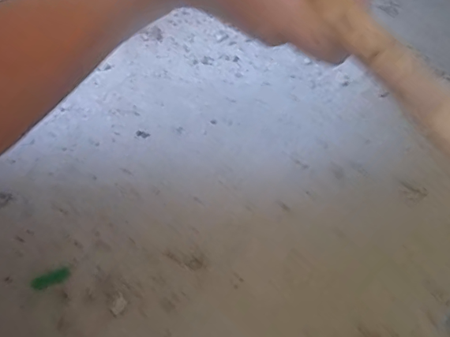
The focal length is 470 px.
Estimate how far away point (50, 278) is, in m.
0.353
